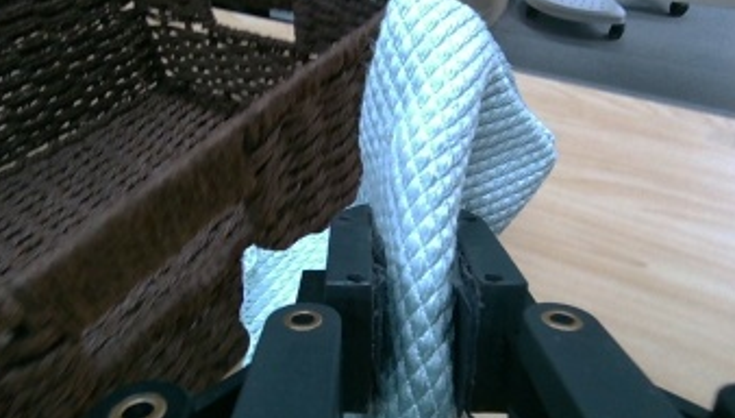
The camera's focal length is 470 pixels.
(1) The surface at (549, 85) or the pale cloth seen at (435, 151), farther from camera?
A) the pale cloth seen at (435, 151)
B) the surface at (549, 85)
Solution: B
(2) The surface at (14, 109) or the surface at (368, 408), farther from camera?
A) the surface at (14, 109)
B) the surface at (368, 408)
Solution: A
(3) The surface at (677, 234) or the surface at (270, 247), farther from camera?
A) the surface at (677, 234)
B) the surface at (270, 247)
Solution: A
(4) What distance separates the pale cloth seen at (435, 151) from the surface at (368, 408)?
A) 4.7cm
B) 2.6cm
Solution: A
